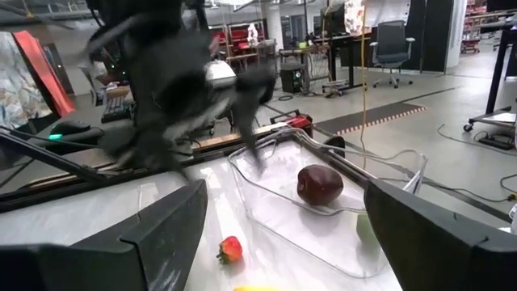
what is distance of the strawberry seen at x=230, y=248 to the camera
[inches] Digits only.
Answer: 13.7
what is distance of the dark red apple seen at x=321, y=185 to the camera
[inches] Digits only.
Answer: 16.1
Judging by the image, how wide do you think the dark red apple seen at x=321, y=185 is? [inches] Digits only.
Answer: 2.8
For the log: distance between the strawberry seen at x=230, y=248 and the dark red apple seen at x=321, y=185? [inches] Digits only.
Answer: 6.5
